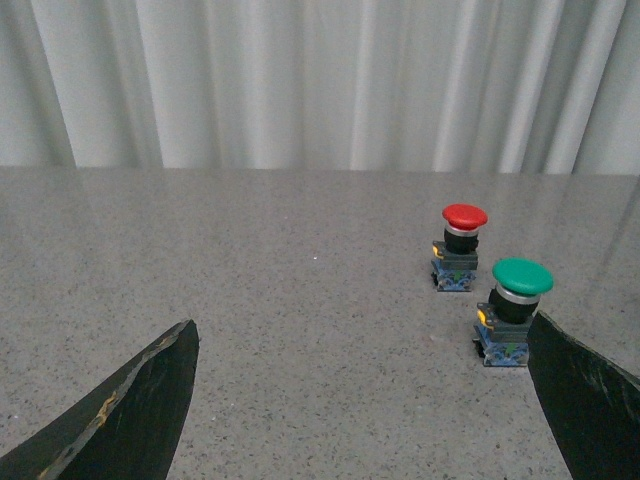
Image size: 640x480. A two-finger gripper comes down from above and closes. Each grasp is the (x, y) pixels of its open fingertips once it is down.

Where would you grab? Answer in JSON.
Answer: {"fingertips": [[469, 294], [559, 322]]}

